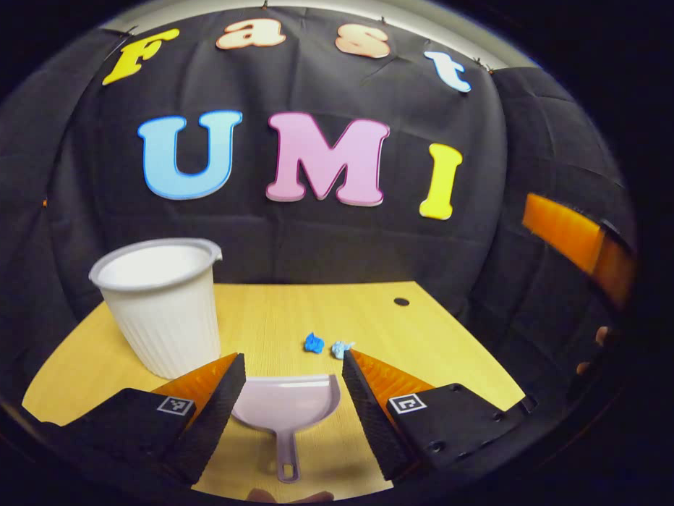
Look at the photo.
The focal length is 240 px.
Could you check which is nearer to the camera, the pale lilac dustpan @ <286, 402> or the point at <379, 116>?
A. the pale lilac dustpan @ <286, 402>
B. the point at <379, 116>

A

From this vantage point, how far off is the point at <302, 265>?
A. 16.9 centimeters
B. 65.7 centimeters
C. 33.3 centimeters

B

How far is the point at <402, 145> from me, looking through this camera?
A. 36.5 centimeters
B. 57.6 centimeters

B

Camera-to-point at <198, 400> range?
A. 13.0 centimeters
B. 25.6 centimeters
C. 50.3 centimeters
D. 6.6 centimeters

D

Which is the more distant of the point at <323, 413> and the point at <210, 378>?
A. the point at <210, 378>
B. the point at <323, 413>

B

